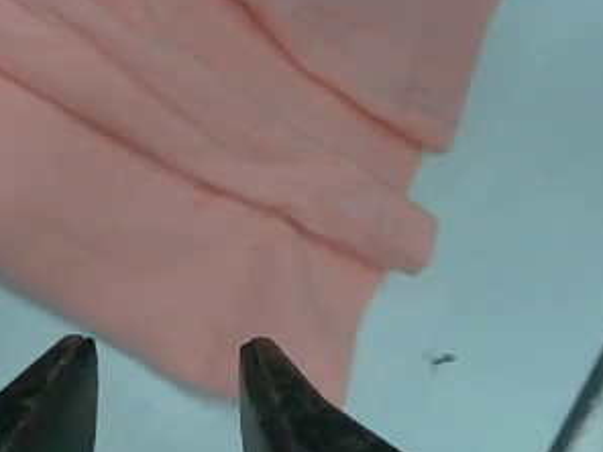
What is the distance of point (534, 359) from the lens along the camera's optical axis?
1.195ft

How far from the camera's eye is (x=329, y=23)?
321mm

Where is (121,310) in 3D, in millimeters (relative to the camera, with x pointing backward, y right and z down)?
(-266, -62, 29)

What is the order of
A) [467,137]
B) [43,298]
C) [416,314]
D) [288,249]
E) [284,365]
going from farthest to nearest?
[467,137] > [416,314] > [288,249] > [43,298] > [284,365]

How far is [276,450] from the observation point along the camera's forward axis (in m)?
0.091

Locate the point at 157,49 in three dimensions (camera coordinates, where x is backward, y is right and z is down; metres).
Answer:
(-0.276, -0.050, -0.061)

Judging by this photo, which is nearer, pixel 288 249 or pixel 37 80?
pixel 37 80

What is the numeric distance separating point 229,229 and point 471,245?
4.63 inches

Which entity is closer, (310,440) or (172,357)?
(310,440)

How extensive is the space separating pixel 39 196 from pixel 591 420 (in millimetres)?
267

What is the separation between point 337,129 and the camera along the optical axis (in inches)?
12.61

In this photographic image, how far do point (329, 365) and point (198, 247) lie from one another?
0.067 m

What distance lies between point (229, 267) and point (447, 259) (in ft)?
0.343

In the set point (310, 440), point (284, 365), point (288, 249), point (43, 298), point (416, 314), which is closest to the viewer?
point (310, 440)

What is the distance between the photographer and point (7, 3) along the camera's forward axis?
0.834 ft

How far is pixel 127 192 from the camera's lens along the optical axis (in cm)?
27.3

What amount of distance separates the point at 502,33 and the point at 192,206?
0.584 feet

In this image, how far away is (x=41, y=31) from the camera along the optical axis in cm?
25.7

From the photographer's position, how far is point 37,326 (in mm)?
253

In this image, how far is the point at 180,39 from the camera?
0.290m

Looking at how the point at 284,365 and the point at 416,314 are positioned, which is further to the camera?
the point at 416,314

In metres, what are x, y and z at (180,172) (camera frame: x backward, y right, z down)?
(-0.283, -0.044, -0.019)

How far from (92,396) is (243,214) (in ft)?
0.498
